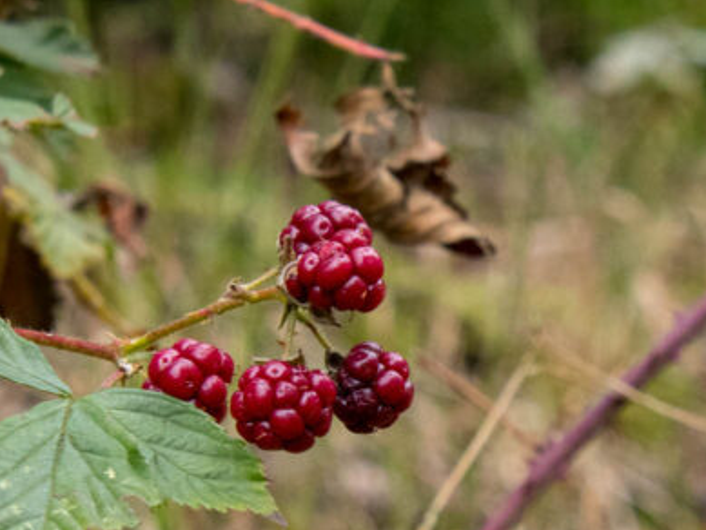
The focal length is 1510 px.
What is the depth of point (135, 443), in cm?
18.2
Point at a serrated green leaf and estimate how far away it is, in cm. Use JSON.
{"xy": [98, 472], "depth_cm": 17.9}
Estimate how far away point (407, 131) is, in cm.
26.8
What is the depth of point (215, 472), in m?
0.181
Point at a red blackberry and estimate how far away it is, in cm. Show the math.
Position in the image: (333, 258)
Edge pixels: (296, 209), (367, 311)
Size in the image = sqrt((367 - 296)^2 + (311 - 209)^2) = 124 px
Real size ≈ 1.5 cm
Distance from the camera = focal length * real size / size in the image = 1510 * 1.5 / 124 = 18.3 cm
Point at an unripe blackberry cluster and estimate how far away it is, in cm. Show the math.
Position in the image: (294, 383)
Edge pixels: (240, 436), (372, 233)
Size in the image = sqrt((372 - 240)^2 + (436 - 233)^2) = 242 px
Real size ≈ 3.0 cm
Distance from the camera = focal length * real size / size in the image = 1510 * 3.0 / 242 = 18.7 cm
